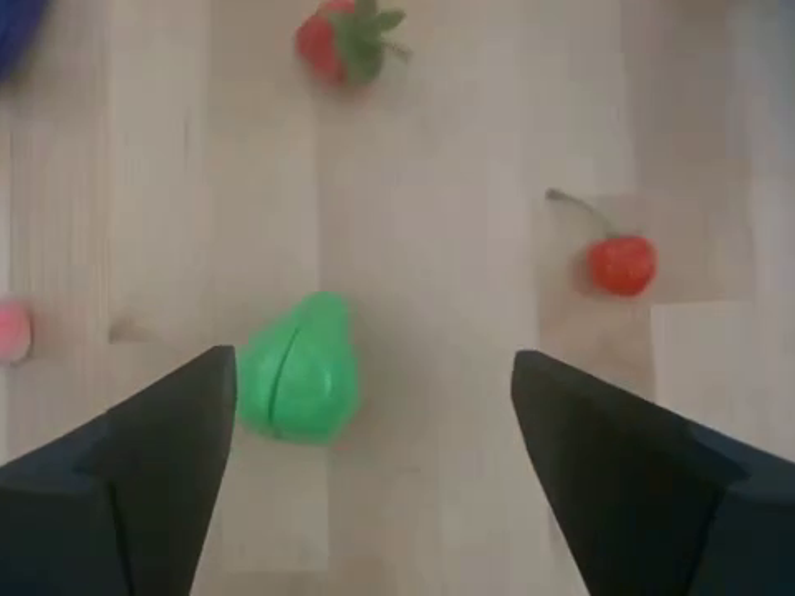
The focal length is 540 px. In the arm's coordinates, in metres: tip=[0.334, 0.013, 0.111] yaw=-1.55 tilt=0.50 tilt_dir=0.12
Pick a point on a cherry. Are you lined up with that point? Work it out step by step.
Cherry: pixel (621, 262)
Going straight down, the gripper lands at: (367, 378)
Error right in the picture ≈ 0.103 m
Error up in the picture ≈ 0.046 m
Picture right, in the arm's axes = (cos(yaw), sin(yaw)) = (cos(-1.55), sin(-1.55)) = (0.021, -1.000)
Picture up, in the arm's axes = (-sin(yaw), cos(yaw)) = (1.000, 0.021)
Move = error right × picture right + error up × picture up = 0.103 × (0.021, -1.000) + 0.046 × (1.000, 0.021) = (0.048, -0.102) m
Goal = tip + move = (0.334, 0.013) + (0.048, -0.102) = (0.382, -0.089) m
Distance to move = √(0.048² + (-0.102)²) = 0.113 m
Lined up (within 0.02 m)? 0.113 ≥ 0.02, so no
